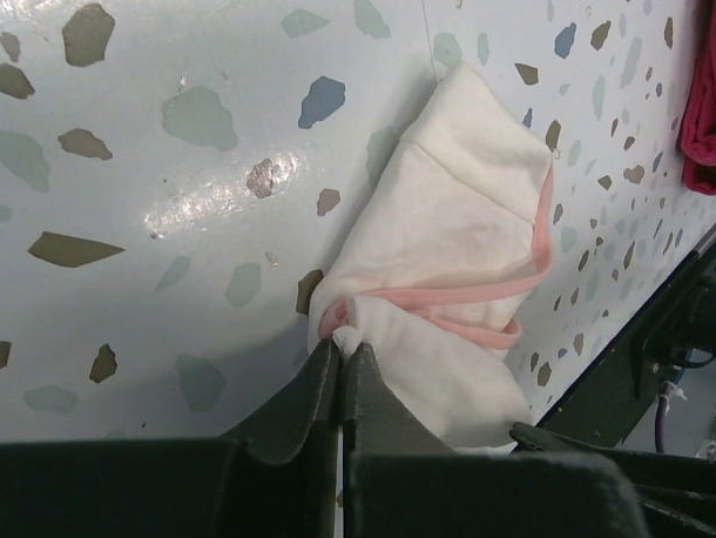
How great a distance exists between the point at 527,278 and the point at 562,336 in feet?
0.381

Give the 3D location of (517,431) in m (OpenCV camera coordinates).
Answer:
(0.057, 0.059, 0.162)

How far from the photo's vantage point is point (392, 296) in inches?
6.37

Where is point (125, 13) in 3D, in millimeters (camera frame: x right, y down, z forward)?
(-52, -57, 103)

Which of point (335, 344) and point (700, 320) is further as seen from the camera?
point (700, 320)

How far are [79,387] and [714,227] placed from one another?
52.2cm

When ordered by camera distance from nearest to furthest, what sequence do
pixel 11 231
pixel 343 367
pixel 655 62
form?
pixel 11 231 → pixel 343 367 → pixel 655 62

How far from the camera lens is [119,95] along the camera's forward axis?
10.6cm

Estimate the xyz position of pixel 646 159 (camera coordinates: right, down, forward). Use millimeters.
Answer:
(188, -72, 291)

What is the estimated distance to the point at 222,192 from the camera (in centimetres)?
12.7

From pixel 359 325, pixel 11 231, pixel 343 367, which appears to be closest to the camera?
pixel 11 231

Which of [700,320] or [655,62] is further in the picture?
[700,320]

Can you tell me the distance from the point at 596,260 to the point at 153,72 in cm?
26.9

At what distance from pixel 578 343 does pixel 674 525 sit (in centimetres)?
19.4

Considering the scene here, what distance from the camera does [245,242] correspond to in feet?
0.444

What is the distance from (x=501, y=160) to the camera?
0.172m

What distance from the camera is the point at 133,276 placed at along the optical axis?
11.9cm

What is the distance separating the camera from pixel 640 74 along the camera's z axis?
0.257 metres

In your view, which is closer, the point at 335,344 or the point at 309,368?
the point at 309,368

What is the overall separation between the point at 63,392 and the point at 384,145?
4.67 inches

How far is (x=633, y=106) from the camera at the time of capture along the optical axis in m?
0.262

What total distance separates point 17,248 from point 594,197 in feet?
0.880

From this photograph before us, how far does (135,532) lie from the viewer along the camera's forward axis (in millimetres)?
30
